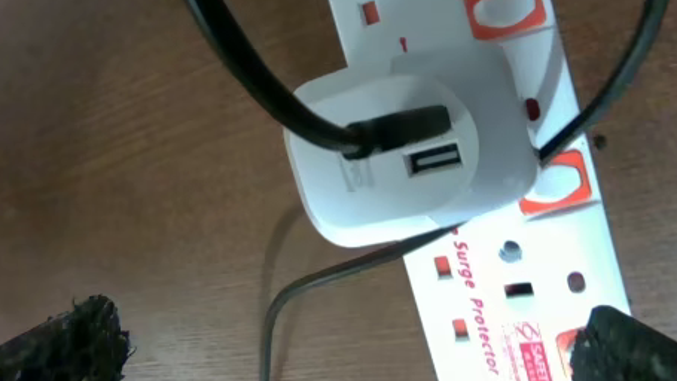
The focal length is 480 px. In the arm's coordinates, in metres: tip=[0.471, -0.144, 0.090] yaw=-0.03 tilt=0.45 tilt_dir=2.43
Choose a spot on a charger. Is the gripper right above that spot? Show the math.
Charger: at (398, 194)
Where the gripper would land: (430, 227)
Offset right in the picture ≈ -0.002 m
Offset up in the picture ≈ 0.018 m
Picture right, in the arm's axes = (cos(yaw), sin(yaw)) = (cos(-0.03), sin(-0.03)) = (1.000, -0.030)
Picture up, in the arm's axes = (-sin(yaw), cos(yaw)) = (0.030, 1.000)
Move = offset right × picture right + offset up × picture up = -0.002 × (1.000, -0.030) + 0.018 × (0.030, 1.000) = (-0.001, 0.018) m
New position = tip + move = (0.471, -0.144) + (-0.001, 0.018) = (0.470, -0.126) m
Length of the move = √((-0.001)² + 0.018²) = 0.018 m
Lined up (within 0.02 m)? 0.018 < 0.02, so yes
